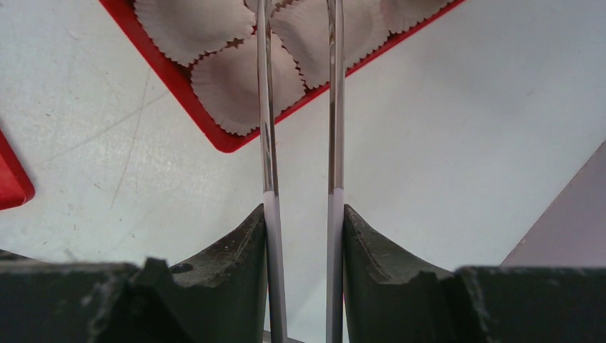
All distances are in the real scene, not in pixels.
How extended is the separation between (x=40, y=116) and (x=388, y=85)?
318 mm

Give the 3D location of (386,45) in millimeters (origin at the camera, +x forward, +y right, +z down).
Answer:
(244, 65, -101)

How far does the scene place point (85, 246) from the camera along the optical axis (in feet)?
1.08

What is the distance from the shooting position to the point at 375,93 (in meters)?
0.28

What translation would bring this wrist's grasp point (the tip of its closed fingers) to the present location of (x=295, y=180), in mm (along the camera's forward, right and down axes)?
(164, -10, -9)

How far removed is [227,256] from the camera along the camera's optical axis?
0.09 m

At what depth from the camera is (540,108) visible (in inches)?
11.74

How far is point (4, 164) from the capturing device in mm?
281

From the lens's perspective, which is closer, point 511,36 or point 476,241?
point 511,36

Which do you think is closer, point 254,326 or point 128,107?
point 254,326

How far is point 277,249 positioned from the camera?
0.425 feet

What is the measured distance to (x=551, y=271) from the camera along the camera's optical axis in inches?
1.33

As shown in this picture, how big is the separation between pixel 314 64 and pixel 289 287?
25.2 centimetres

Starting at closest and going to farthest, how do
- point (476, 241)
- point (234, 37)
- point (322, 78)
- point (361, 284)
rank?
point (361, 284) → point (234, 37) → point (322, 78) → point (476, 241)

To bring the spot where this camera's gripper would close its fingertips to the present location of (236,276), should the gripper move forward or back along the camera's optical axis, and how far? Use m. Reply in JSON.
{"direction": "back", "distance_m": 0.074}

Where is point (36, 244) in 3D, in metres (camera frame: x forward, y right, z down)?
(0.324, -0.287, 0.078)

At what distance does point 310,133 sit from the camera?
296 millimetres

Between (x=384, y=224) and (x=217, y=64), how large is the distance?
0.23 meters

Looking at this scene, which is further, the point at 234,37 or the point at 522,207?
the point at 522,207

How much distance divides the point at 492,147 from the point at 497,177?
1.40 inches

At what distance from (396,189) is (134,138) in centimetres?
26.3

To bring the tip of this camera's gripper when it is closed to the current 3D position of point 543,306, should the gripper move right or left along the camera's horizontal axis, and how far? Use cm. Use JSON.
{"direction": "right", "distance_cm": 2.5}

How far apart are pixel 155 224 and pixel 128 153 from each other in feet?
0.26

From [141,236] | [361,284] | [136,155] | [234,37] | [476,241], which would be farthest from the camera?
[476,241]

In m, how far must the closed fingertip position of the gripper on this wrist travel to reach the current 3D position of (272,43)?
0.16

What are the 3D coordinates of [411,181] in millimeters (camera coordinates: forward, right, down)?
(320, 110, 10)

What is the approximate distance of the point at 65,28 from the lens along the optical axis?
25.1 cm
